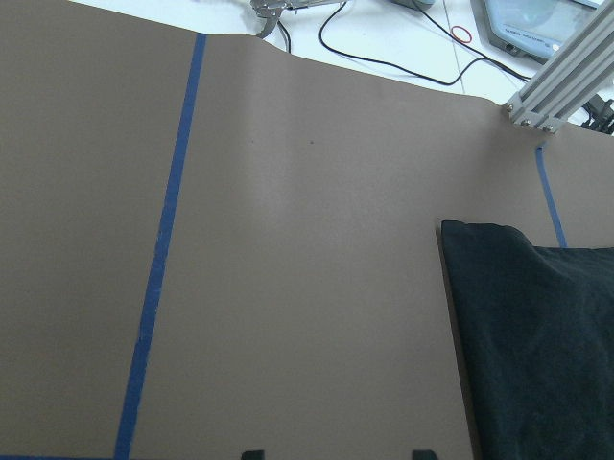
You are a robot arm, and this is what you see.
the point at (116, 29) distance to camera:
43.3cm
the point at (542, 408) z distance from camera:
37.3cm
the point at (470, 195) camera range:
46.6cm
dist the point at (162, 147) to the point at (116, 29):
14.6cm
closer: the point at (162, 147) or the point at (577, 261):
the point at (162, 147)
sensor-to-point at (431, 381) distance:
35.7cm
depth of the point at (394, 417):
33.5cm
spatial distance the point at (394, 417) to the point at (470, 195):
24.5cm
